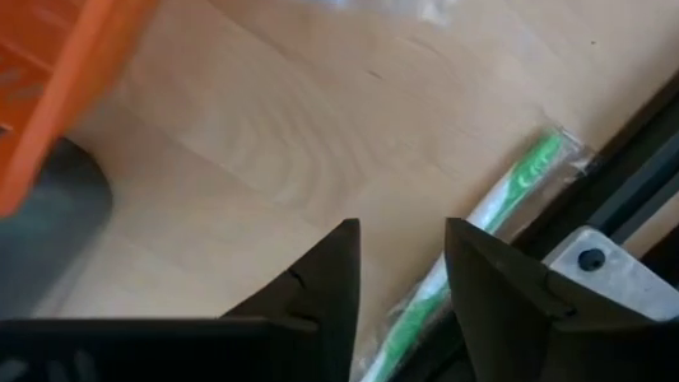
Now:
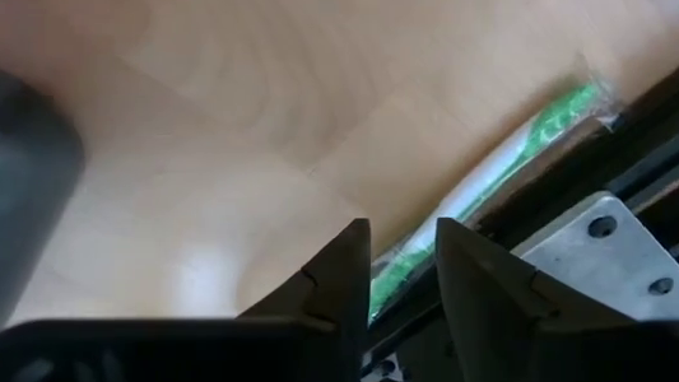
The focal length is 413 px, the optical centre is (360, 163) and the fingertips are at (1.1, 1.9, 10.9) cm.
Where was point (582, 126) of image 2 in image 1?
[557, 171]
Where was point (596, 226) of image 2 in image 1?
[584, 258]
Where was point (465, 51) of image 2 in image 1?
[444, 117]
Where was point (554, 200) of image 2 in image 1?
[544, 239]
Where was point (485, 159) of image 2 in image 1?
[477, 207]
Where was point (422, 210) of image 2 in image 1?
[428, 258]
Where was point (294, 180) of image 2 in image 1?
[311, 234]
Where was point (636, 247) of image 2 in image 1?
[634, 281]
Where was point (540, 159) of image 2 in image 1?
[526, 204]
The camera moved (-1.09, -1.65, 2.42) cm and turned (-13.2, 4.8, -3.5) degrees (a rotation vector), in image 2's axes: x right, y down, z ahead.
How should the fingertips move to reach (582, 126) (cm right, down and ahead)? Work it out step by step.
Match in image 1: (557, 171)
Lens distortion: small
With the camera's turn undone = (557, 171) rotated by (13.2, -4.8, 3.5) degrees = (521, 87)
Shift in x = 521 - 582 = -61 px
Pixels from centre = 521 - 360 = 161 px
Depth = (focal length × move right - pixels from centre × move ahead) / shift = (413 × (-1.09) - 161 × 2.42) / (-61) = (-450.17 - 389.62) / (-61) = -839.79 / (-61) = 13.8 cm
Right of the camera = (x - centre x) × depth / focal length = (582 - 360) × 13.8 / 413 = 7.4 cm
Down from the camera = (y - centre y) × depth / focal length = (126 - 163) × 13.8 / 413 = -1.2 cm
Offset = (right, down, depth) - fingertips = (7.4, -1.2, 13.8) - (1.1, 1.9, 10.9) = (6.3, -3.1, 2.9) cm
Between the fingers? no
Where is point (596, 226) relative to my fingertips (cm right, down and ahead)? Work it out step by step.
Match in image 1: (584, 258)
Lens distortion: small
With the camera's turn undone = (584, 258) rotated by (13.2, -4.8, 3.5) degrees = (533, 171)
Shift in x = 533 - 596 = -63 px
Pixels from centre = 533 - 360 = 173 px
Depth = (focal length × move right - pixels from centre × move ahead) / shift = (413 × (-1.09) - 173 × 2.42) / (-63) = (-450.17 - 418.66) / (-63) = -868.83 / (-63) = 13.8 cm
Right of the camera = (x - centre x) × depth / focal length = (596 - 360) × 13.8 / 413 = 7.9 cm
Down from the camera = (y - centre y) × depth / focal length = (226 - 163) × 13.8 / 413 = 2.1 cm
Offset = (right, down, depth) - fingertips = (7.9, 2.1, 13.8) - (1.1, 1.9, 10.9) = (6.8, 0.2, 2.9) cm
Between the fingers? no
